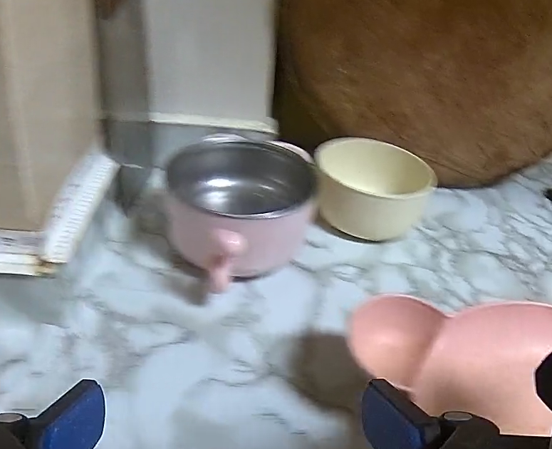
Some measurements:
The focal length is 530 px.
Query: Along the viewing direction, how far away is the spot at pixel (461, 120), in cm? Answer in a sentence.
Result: The spot at pixel (461, 120) appears at a camera distance of 54.1 cm.
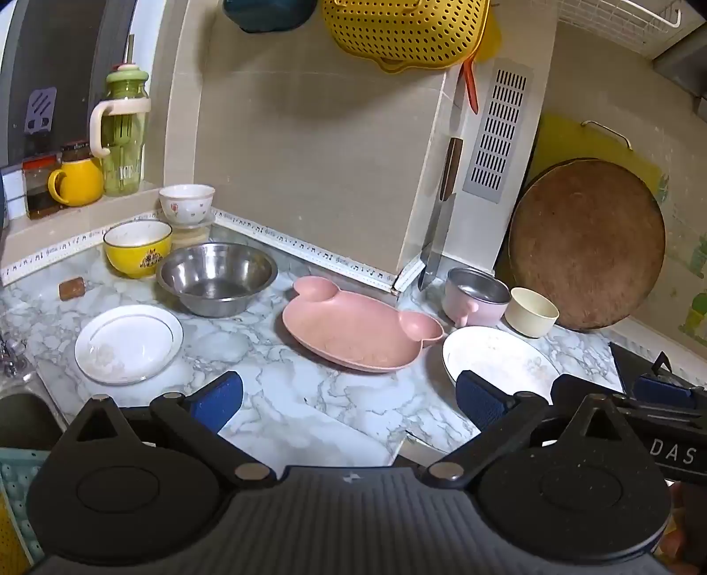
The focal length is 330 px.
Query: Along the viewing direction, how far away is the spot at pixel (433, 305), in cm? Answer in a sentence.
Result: The spot at pixel (433, 305) appears at a camera distance of 60.8 cm.
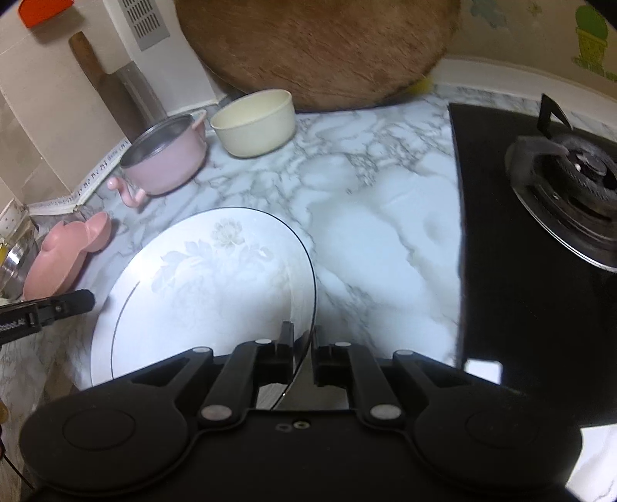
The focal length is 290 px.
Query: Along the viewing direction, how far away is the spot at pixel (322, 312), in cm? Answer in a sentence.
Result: The spot at pixel (322, 312) appears at a camera distance of 20.5 cm.
